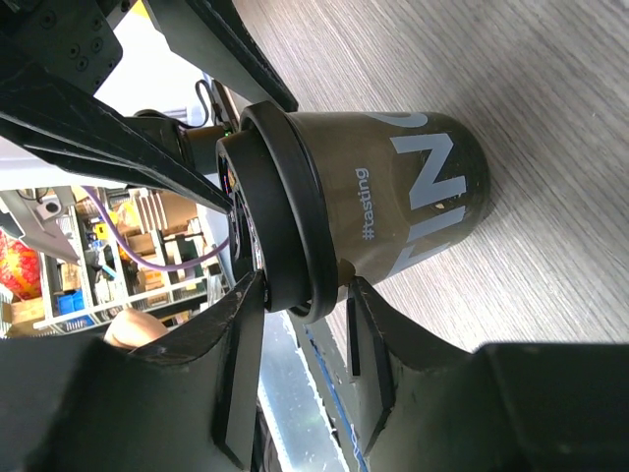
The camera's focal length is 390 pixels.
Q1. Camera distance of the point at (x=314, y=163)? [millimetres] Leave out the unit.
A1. 125

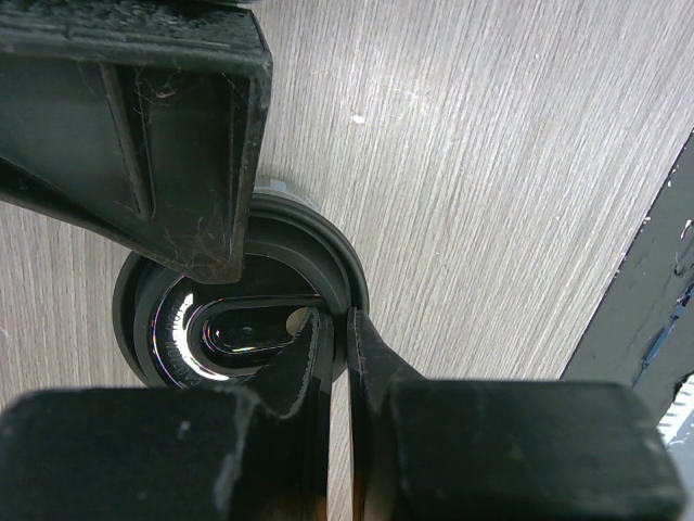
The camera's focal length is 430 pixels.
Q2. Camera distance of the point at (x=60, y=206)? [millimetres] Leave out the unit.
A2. 90

